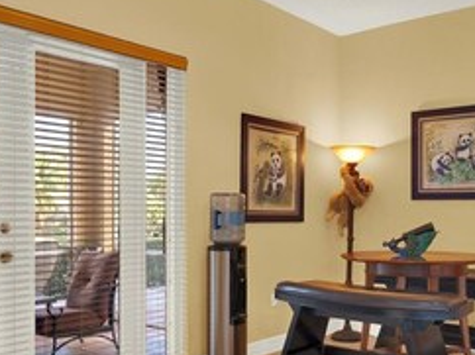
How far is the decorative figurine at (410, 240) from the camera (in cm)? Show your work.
Edges: (390, 252), (436, 228)
True size ≈ 35.5 cm
Size in pixels = √((436 - 390)² + (252 - 228)²) = 52 px
Focal length ≈ 570 px
Depth = focal length · true size / size in pixels = 570 · 35.5 / 52 = 389.1 cm
